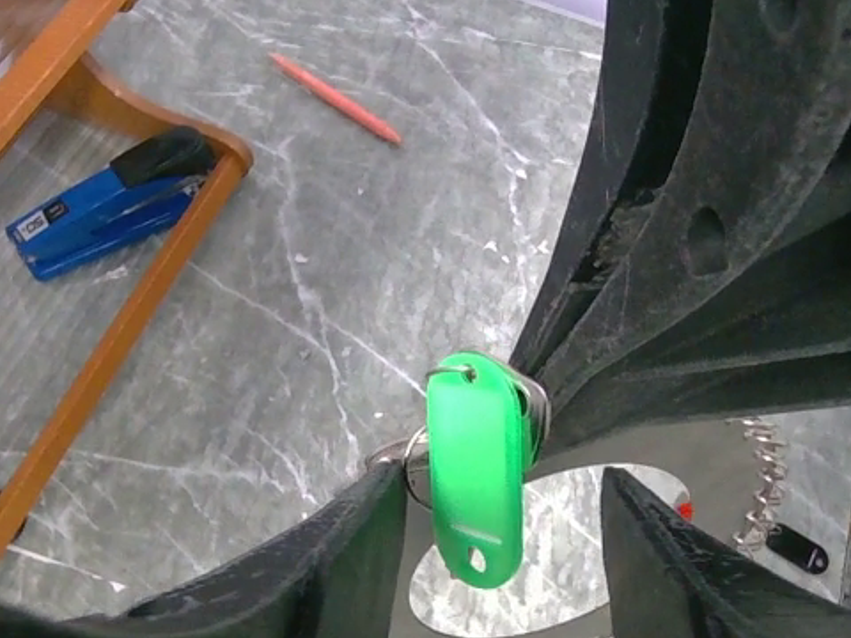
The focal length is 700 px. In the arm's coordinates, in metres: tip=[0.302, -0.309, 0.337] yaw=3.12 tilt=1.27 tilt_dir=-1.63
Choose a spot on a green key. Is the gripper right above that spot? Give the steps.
Green key: at (476, 493)
Going straight down, the gripper lands at: (514, 482)
Offset right in the image ≈ -0.008 m
Offset up in the image ≈ -0.005 m
Image right, in the arm's axes = (cos(yaw), sin(yaw)) = (cos(3.12), sin(3.12)) = (-1.000, 0.022)
Image up, in the arm's axes = (-sin(yaw), cos(yaw)) = (-0.022, -1.000)
Move = offset right · image right + offset up · image up = -0.008 · (-1.000, 0.022) + (-0.005) · (-0.022, -1.000) = (0.008, 0.005) m
New position = tip + move = (0.302, -0.309) + (0.008, 0.005) = (0.310, -0.304) m
Distance to move = √(0.008² + 0.005²) = 0.009 m
Lined up (within 0.02 m)? 0.009 < 0.02, so yes
